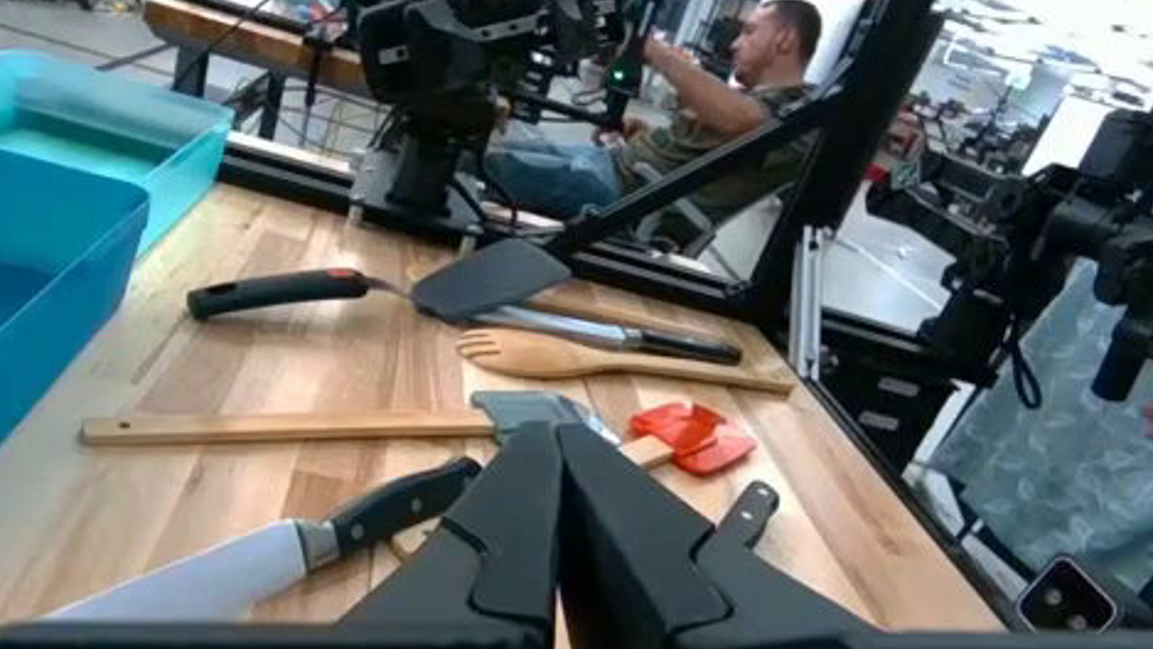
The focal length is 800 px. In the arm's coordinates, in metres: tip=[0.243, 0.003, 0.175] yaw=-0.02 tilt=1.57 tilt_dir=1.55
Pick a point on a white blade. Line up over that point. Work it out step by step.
White blade: pixel (207, 586)
Spot straight below the gripper: below the picture
Offset right in the picture ≈ -0.076 m
Offset up in the picture ≈ 0.145 m
Picture right, in the arm's axes = (cos(yaw), sin(yaw)) = (cos(-0.02), sin(-0.02)) = (1.000, -0.020)
Picture up, in the arm's axes = (-sin(yaw), cos(yaw)) = (0.020, 1.000)
Move = offset right · picture right + offset up · picture up = -0.076 · (1.000, -0.020) + 0.145 · (0.020, 1.000) = (-0.073, 0.147) m
New position = tip + move = (0.243, 0.003) + (-0.073, 0.147) = (0.170, 0.150) m
Distance to move = √((-0.073)² + 0.147²) = 0.164 m
Lined up before moving (within 0.02 m)? 0.164 ≥ 0.02, so no
